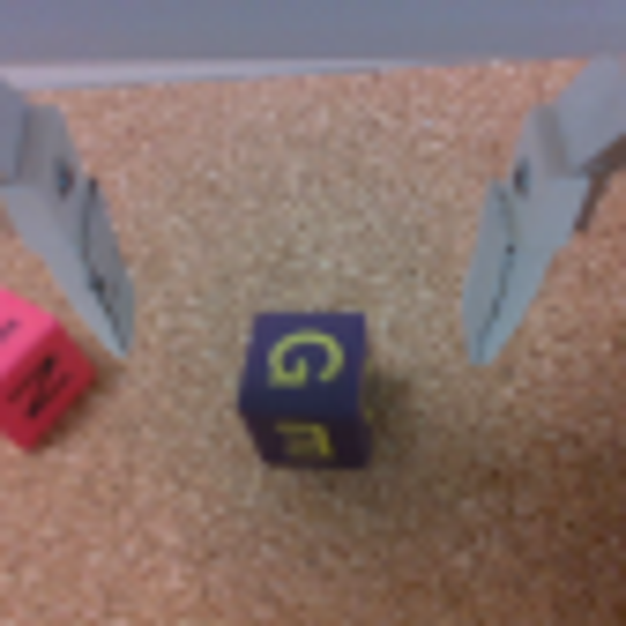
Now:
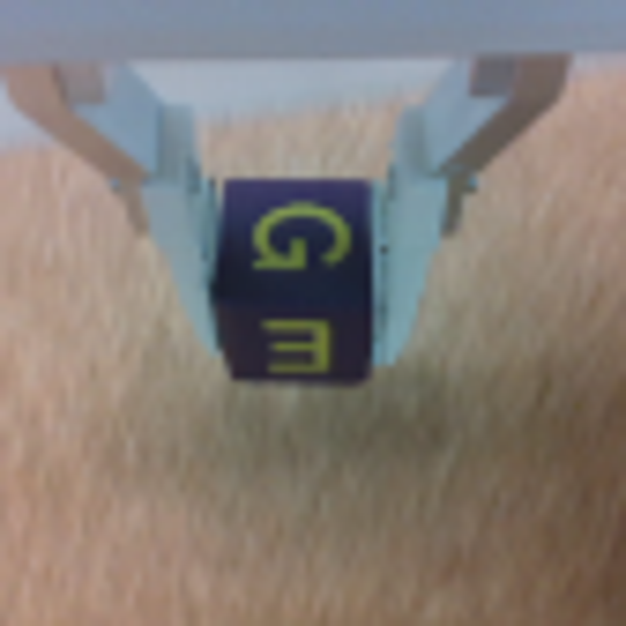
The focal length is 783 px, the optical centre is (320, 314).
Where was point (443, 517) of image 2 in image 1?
[489, 443]
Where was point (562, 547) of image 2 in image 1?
[592, 487]
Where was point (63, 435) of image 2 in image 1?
[192, 323]
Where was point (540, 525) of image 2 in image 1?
[576, 464]
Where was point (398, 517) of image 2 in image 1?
[450, 436]
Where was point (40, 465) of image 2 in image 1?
[172, 344]
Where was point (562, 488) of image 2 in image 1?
[607, 436]
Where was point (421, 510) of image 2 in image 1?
[471, 433]
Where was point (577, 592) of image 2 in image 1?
[594, 526]
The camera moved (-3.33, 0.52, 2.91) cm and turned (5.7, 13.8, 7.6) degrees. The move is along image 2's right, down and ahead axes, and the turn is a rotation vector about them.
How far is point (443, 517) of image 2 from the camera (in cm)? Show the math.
Match in image 1: (489, 443)
Lens distortion: small
With the camera's turn undone = (489, 443) rotated by (-5.7, -13.8, -7.6) degrees = (320, 509)
Parallax in x = 320 - 443 = -123 px
Pixels from centre = 320 - 320 = 0 px
Depth = (focal length × move right - pixels from centre × move ahead) / parallax = (783 × (-3.33) - 0 × 2.91) / (-123) = (-2607.39 - 0) / (-123) = -2607.39 / (-123) = 21.2 cm
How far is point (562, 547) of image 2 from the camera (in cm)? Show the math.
Match in image 1: (592, 487)
Lens distortion: small
With the camera's turn undone = (592, 487) rotated by (-5.7, -13.8, -7.6) degrees = (422, 534)
Parallax in x = 422 - 562 = -140 px
Pixels from centre = 422 - 320 = 102 px
Depth = (focal length × move right - pixels from centre × move ahead) / parallax = (783 × (-3.33) - 102 × 2.91) / (-140) = (-2607.39 - 296.82) / (-140) = -2904.21 / (-140) = 20.7 cm
